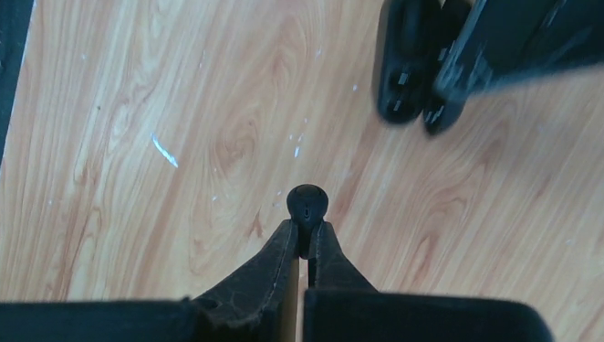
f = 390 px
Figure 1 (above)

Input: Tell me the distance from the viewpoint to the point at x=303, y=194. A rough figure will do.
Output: 142 mm.
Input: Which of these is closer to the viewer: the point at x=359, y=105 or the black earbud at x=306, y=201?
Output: The black earbud at x=306, y=201.
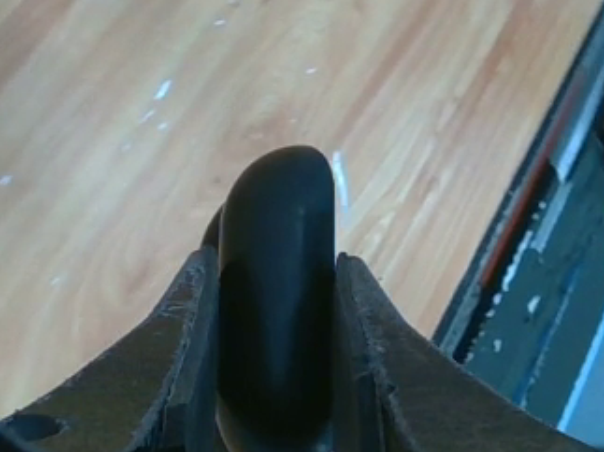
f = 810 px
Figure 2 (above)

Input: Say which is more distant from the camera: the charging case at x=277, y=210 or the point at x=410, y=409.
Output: The charging case at x=277, y=210.
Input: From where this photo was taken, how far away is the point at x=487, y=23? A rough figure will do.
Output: 447 mm.
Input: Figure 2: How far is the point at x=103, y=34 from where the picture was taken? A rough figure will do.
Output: 285 mm.
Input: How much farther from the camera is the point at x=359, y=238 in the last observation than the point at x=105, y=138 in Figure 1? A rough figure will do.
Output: 80 mm.
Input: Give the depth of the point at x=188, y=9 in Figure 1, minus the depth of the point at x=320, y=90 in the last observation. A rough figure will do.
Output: -70 mm.
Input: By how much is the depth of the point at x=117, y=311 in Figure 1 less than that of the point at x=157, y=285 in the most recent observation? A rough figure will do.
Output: 279 mm.
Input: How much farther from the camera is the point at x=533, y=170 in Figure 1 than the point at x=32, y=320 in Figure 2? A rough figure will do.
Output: 76 mm.
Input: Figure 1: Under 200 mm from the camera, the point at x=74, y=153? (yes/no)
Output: No.
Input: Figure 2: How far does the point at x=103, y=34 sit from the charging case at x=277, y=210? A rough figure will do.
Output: 165 mm.
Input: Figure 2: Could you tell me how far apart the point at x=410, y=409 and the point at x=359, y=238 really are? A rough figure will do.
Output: 307 mm.
